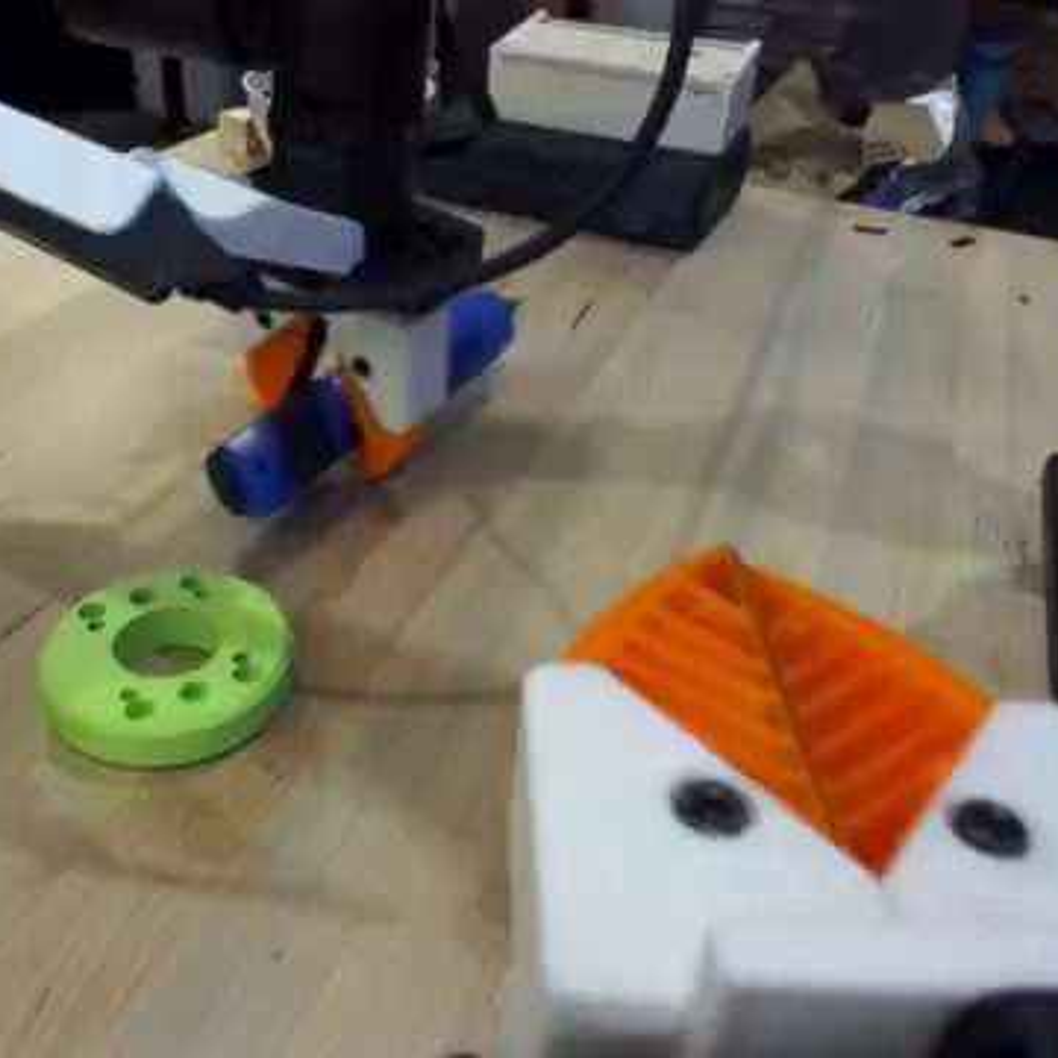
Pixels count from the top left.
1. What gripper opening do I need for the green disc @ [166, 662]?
For the green disc @ [166, 662], the width is 3.4 inches.
